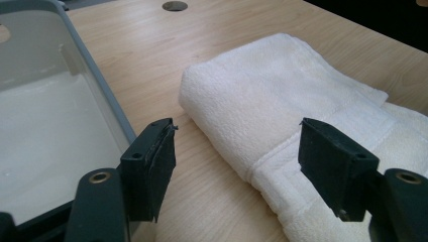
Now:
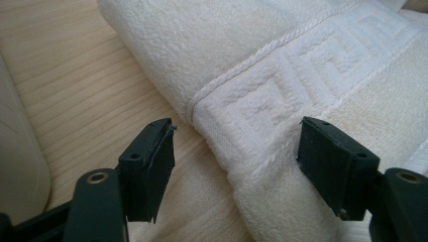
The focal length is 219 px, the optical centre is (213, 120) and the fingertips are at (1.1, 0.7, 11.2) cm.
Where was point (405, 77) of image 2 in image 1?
[387, 156]
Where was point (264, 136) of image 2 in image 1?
[301, 190]
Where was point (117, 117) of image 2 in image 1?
[190, 176]
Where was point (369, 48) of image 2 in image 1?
[363, 135]
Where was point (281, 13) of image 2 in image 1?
[303, 113]
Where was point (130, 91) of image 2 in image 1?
[197, 156]
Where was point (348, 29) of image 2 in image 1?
[347, 122]
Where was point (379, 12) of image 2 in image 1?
[368, 107]
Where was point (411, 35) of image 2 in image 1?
[390, 126]
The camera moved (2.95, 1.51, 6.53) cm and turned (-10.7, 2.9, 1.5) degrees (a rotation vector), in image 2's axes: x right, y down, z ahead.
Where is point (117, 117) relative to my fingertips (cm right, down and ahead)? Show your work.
Match in image 1: (190, 176)
Lens distortion: small
With the camera's turn undone = (190, 176) rotated by (10.7, -2.9, -1.5) degrees = (180, 135)
Disparity in x = 180 - 117 = 63 px
Pixels from centre = 180 - 213 = -33 px
Depth = (focal length * move right - pixels from centre * move ahead) / disparity = (219 * 2.95 - (-33) * 6.53) / 63 = (646.05 - (-215.49)) / 63 = 861.54 / 63 = 13.7 cm
Right of the camera = (x - centre x) * depth / focal length = (117 - 213) * 13.7 / 219 = -6.0 cm
Down from the camera = (y - centre y) * depth / focal length = (117 - 120) * 13.7 / 219 = -0.2 cm
Offset = (right, down, depth) - fingertips = (-6.0, -0.2, 13.7) - (1.1, 0.7, 11.2) = (-7.1, -0.9, 2.5) cm
Between the fingers? no
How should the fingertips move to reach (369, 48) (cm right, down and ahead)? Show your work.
Match in image 1: (363, 135)
Lens distortion: small
With the camera's turn undone = (363, 135) rotated by (10.7, -2.9, -1.5) degrees = (348, 90)
Disparity in y = 90 - 48 = 42 px
Pixels from centre = 90 - 120 = -30 px
Depth = (focal length * move down - pixels from centre * move ahead) / disparity = (219 * 1.51 - (-30) * 6.53) / 42 = (330.69 - (-195.9)) / 42 = 526.59 / 42 = 12.5 cm
Right of the camera ≈ 9.1 cm
Down from the camera ≈ -4.1 cm
Offset = (right, down, depth) - fingertips = (9.1, -4.1, 12.5) - (1.1, 0.7, 11.2) = (8.0, -4.8, 1.3) cm
Between the fingers? no
